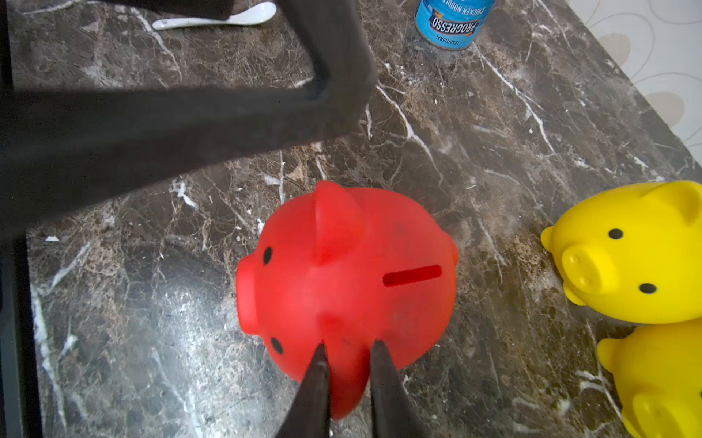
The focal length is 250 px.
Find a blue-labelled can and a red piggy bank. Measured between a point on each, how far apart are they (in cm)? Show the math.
Blue-labelled can: pixel (449, 22), depth ~ 28.7 cm
Red piggy bank: pixel (347, 277), depth ~ 9.5 cm
Offset in the image plane ~ 26.4 cm
Depth offset = 28.7 - 9.5 = 19.2 cm
Total distance = sqrt(offset in the image plane**2 + depth offset**2) = sqrt(26.4**2 + 19.2**2) = 32.6 cm
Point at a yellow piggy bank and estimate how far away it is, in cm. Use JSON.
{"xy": [625, 242], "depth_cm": 17.2}
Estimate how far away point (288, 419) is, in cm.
6.1
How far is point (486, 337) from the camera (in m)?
0.21
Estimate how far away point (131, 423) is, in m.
0.16
